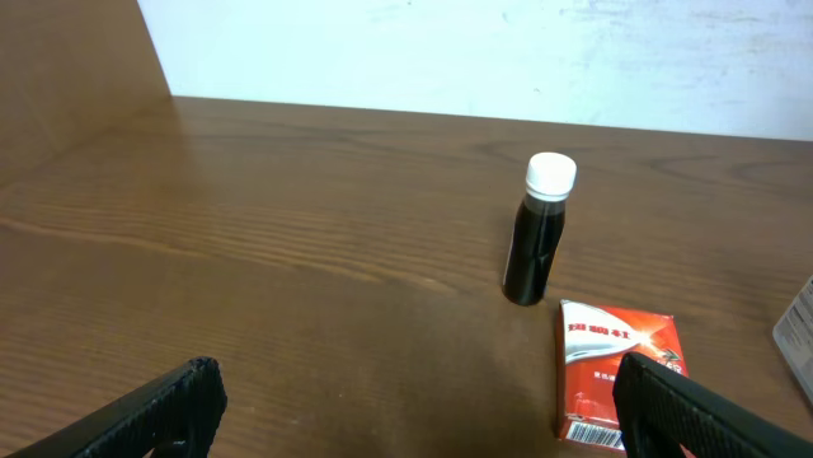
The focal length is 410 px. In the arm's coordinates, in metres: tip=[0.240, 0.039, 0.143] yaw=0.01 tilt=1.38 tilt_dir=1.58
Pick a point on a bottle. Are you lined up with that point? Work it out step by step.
Bottle: pixel (551, 167)
Going straight down, the gripper lands: below the picture
Gap right in the picture ≈ 0.088 m
Gap up in the picture ≈ 0.169 m
Picture right, in the arm's axes = (cos(yaw), sin(yaw)) = (cos(0.01), sin(0.01)) = (1.000, 0.010)
Picture up, in the arm's axes = (-sin(yaw), cos(yaw)) = (-0.010, 1.000)
Move = gap right × picture right + gap up × picture up = 0.088 × (1.000, 0.010) + 0.169 × (-0.010, 1.000) = (0.086, 0.170) m
New position = tip + move = (0.240, 0.039) + (0.086, 0.170) = (0.326, 0.209) m
Distance to move = √(0.086² + 0.170²) = 0.191 m
Lined up (within 0.02 m)? 0.191 ≥ 0.02, so no
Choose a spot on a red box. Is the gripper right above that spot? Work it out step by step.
Red box: pixel (602, 331)
Going straight down, the gripper lands: below the picture
Gap right in the picture ≈ 0.122 m
Gap up in the picture ≈ 0.111 m
Picture right, in the arm's axes = (cos(yaw), sin(yaw)) = (cos(0.01), sin(0.01)) = (1.000, 0.010)
Picture up, in the arm's axes = (-sin(yaw), cos(yaw)) = (-0.010, 1.000)
Move = gap right × picture right + gap up × picture up = 0.122 × (1.000, 0.010) + 0.111 × (-0.010, 1.000) = (0.121, 0.112) m
New position = tip + move = (0.240, 0.039) + (0.121, 0.112) = (0.361, 0.151) m
Distance to move = √(0.121² + 0.112²) = 0.165 m
Lined up (within 0.02 m)? 0.165 ≥ 0.02, so no
